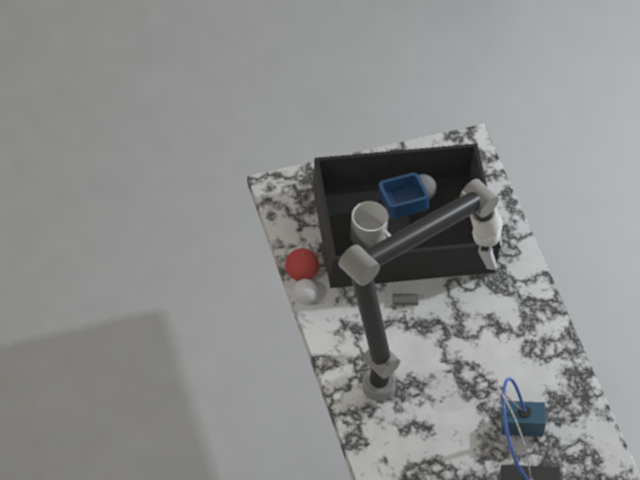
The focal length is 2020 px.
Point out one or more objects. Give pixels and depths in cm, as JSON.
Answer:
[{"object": "mug", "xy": [369, 224], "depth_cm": 489.6}, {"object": "ball", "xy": [305, 291], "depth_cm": 472.2}]

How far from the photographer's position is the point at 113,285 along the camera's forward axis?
5.625 metres

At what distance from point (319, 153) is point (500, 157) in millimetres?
532

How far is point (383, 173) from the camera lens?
16.211 feet

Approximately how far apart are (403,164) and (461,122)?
111.8cm

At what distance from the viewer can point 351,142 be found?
5947mm

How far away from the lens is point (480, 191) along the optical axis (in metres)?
4.347

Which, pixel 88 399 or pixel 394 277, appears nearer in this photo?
pixel 394 277

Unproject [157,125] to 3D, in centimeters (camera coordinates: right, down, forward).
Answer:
(-47.9, -33.7, 595.4)

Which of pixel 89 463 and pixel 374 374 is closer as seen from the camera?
pixel 374 374

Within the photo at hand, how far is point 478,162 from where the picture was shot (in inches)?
191.96

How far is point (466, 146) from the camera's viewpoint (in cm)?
490.2

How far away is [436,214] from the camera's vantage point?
4.257m

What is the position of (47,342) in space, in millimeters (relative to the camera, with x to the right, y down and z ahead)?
(-743, 279, 5510)

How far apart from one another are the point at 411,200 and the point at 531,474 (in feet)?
2.513

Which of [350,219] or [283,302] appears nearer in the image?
[350,219]

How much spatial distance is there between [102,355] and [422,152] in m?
1.158

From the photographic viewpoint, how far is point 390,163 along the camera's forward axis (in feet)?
16.114
